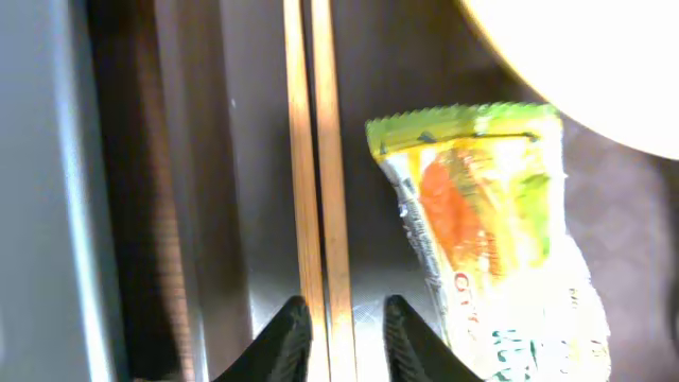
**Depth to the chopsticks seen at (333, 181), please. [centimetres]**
11.2 cm

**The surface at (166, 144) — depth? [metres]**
0.113 m

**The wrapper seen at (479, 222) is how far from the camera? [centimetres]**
10.4 cm

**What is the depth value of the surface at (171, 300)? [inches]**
4.6 in

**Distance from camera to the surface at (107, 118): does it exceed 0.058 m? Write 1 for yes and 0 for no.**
1

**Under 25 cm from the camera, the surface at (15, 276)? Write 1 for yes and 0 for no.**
1

